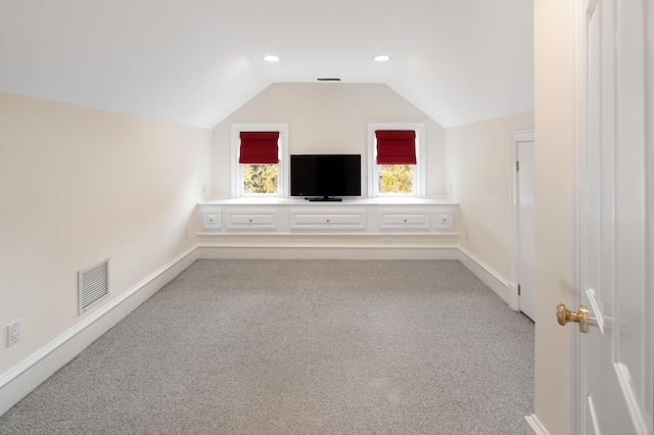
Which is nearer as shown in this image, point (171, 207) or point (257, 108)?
point (171, 207)

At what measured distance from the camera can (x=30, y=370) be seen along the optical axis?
2.31 m

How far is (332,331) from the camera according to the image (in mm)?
3102

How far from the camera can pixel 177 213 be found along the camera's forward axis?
15.2ft

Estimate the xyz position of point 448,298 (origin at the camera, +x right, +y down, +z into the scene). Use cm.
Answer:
(114, 76, 383)

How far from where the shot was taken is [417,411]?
209cm

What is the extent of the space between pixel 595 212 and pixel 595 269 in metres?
0.14

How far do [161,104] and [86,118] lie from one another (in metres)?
0.93

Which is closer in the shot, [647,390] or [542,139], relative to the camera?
[647,390]

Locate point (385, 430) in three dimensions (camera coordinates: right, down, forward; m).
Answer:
(0.28, 1.01, 1.94)

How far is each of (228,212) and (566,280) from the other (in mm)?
4416

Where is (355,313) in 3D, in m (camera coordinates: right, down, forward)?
(0.24, 0.82, 3.46)

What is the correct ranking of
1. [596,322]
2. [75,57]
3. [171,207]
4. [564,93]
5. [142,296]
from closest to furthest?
[596,322] → [564,93] → [75,57] → [142,296] → [171,207]

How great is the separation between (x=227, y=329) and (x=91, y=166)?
5.09 ft

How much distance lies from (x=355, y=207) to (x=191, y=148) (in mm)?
2154

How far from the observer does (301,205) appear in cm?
527

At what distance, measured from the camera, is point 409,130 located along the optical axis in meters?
5.64

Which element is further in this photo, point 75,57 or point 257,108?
point 257,108

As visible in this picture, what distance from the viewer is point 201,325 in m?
3.23

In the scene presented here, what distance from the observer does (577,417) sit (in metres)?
1.27

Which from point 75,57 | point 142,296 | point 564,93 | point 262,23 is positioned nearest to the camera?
point 564,93

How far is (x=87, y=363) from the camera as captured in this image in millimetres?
2639

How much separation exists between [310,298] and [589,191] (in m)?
3.10
